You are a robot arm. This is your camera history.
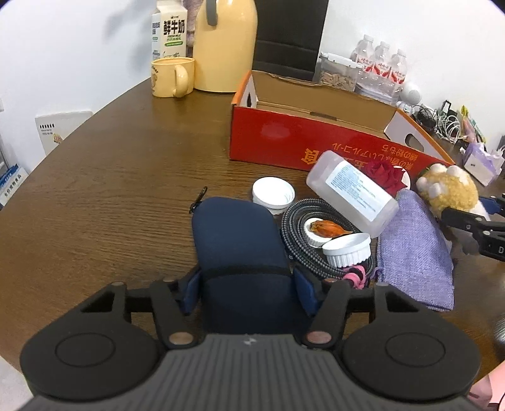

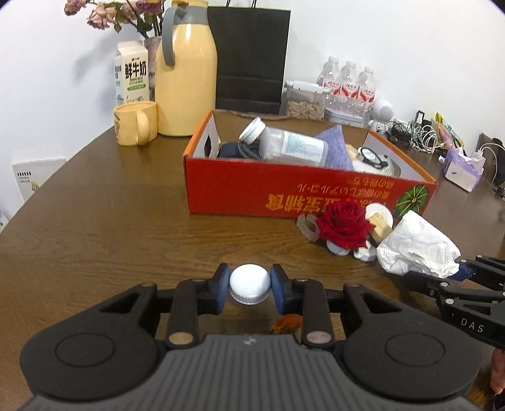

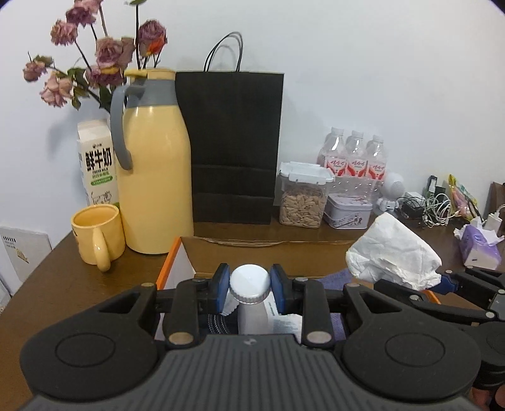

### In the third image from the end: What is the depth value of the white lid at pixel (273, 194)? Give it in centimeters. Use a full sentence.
From where the picture was taken, the white lid at pixel (273, 194) is about 22 cm away.

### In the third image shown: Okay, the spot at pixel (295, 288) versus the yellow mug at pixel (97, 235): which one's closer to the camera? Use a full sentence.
Depth-wise, of the spot at pixel (295, 288) and the yellow mug at pixel (97, 235), the nearer is the spot at pixel (295, 288).

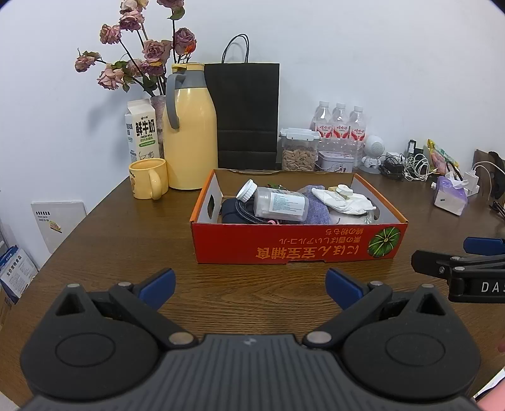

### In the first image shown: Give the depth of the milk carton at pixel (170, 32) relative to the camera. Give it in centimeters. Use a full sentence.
The distance from the camera to the milk carton at pixel (170, 32) is 43 cm.

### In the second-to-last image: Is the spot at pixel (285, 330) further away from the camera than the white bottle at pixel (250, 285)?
Yes

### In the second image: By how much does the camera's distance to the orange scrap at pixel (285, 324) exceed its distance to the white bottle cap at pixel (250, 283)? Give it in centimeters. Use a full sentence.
The additional distance from the camera to the orange scrap at pixel (285, 324), beyond the white bottle cap at pixel (250, 283), is 2 cm.

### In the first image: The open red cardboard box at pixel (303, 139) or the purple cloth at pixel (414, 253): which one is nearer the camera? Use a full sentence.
The open red cardboard box at pixel (303, 139) and the purple cloth at pixel (414, 253) differ in depth, and the closer of them is the purple cloth.

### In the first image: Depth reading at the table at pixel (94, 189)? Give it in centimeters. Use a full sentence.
Relative to the camera, the table at pixel (94, 189) sits at a depth of 22 cm.

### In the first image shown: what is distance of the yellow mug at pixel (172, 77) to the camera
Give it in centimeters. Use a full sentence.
The photo places the yellow mug at pixel (172, 77) at a depth of 40 cm.

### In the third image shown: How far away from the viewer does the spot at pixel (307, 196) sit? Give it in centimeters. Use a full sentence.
The spot at pixel (307, 196) appears at a camera distance of 49 cm.

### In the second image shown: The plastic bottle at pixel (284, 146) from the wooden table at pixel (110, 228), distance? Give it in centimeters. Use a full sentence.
The plastic bottle at pixel (284, 146) and the wooden table at pixel (110, 228) sit about 23 cm from each other.

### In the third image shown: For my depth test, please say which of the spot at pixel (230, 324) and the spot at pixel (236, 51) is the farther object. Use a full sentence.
For the spot at pixel (230, 324) versus the spot at pixel (236, 51), the deeper object is the spot at pixel (236, 51).

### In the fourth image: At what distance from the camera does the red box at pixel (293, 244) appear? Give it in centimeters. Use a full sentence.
The range from the camera to the red box at pixel (293, 244) is 31 cm.

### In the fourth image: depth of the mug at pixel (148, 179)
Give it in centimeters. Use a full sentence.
The camera is separated from the mug at pixel (148, 179) by 49 cm.

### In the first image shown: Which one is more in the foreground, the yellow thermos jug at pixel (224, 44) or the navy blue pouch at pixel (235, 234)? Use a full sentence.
Measured from the camera, the closer of the yellow thermos jug at pixel (224, 44) and the navy blue pouch at pixel (235, 234) is the navy blue pouch.

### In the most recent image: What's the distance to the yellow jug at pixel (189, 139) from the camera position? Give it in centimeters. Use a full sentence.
From the lens, the yellow jug at pixel (189, 139) is about 51 cm away.

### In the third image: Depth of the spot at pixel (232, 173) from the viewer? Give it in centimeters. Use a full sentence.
The spot at pixel (232, 173) has a depth from the camera of 49 cm.

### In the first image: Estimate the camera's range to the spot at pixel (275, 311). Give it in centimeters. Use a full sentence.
From where the picture was taken, the spot at pixel (275, 311) is about 12 cm away.

